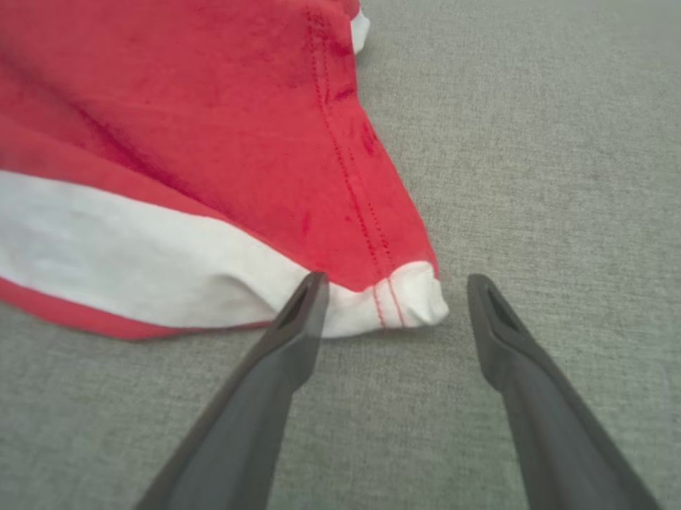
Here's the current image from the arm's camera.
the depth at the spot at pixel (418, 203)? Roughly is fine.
approximately 13 cm

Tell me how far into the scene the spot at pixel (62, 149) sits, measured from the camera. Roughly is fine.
approximately 12 cm

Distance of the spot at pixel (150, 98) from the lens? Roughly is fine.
approximately 13 cm

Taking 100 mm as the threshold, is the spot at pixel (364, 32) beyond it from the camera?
yes

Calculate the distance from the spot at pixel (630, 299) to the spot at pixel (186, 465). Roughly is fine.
approximately 13 cm

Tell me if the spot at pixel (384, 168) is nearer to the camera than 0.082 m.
no

